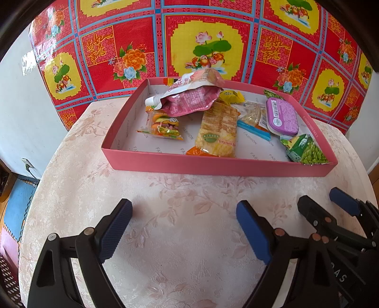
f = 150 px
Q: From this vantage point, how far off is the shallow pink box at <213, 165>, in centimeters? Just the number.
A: 11.8
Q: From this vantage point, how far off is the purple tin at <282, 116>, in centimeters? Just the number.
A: 15.0
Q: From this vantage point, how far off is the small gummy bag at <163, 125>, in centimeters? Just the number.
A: 14.8
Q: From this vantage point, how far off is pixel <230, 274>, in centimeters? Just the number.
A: 8.2
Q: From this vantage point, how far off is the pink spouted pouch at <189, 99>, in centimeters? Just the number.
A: 13.2
